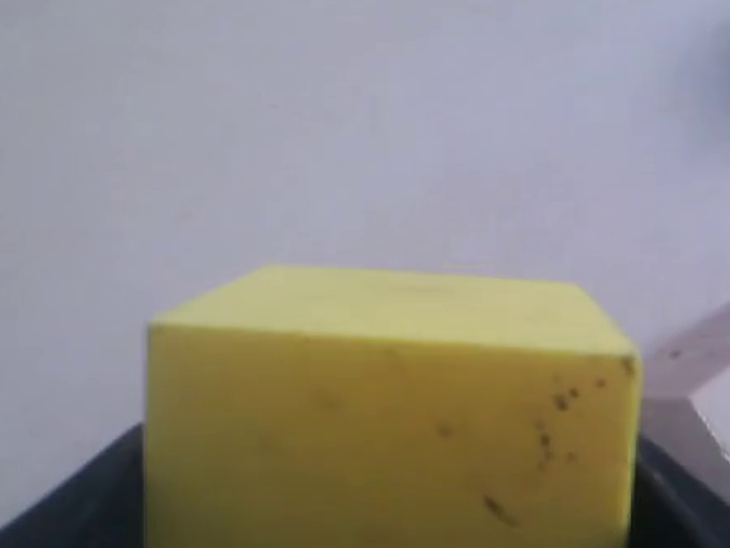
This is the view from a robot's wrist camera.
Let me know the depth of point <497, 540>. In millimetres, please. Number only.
90
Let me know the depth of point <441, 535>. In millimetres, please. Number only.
90
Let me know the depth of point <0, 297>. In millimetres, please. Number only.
294
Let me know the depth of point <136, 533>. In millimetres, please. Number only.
94
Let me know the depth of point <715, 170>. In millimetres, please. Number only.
325
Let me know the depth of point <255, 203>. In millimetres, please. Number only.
307
